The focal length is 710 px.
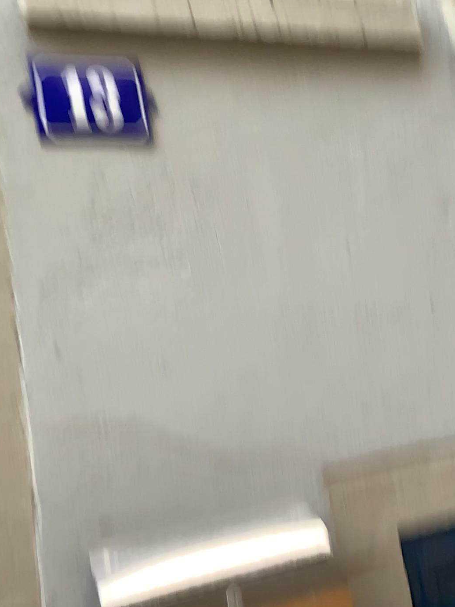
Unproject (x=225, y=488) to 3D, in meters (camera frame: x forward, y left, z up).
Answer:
(1.20, 0.00, -0.31)

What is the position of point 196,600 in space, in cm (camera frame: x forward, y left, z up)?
(105, 4, -42)

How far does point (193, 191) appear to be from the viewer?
4.31 ft

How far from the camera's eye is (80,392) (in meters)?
1.16

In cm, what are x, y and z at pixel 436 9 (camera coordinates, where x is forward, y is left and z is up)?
(165, -50, 71)

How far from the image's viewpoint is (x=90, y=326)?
3.90 ft

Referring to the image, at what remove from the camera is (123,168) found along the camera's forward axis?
128 cm

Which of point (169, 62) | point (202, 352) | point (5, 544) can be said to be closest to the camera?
point (5, 544)

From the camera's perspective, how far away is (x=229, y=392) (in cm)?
124

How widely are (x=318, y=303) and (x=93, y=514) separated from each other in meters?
0.55

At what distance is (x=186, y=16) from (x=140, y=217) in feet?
1.42

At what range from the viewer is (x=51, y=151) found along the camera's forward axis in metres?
1.24

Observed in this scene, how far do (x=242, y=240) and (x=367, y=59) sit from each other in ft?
1.82

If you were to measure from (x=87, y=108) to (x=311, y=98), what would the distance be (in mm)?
474

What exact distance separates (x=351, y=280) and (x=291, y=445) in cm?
35

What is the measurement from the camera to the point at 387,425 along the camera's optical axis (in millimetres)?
1334

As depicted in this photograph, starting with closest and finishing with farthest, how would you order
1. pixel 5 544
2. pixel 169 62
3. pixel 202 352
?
pixel 5 544, pixel 202 352, pixel 169 62

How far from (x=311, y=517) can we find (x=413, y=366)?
1.23 ft

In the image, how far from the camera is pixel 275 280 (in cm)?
133

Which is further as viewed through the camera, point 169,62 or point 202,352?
point 169,62

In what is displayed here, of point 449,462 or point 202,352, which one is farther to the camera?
point 449,462

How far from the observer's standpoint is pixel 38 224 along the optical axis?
3.93 ft
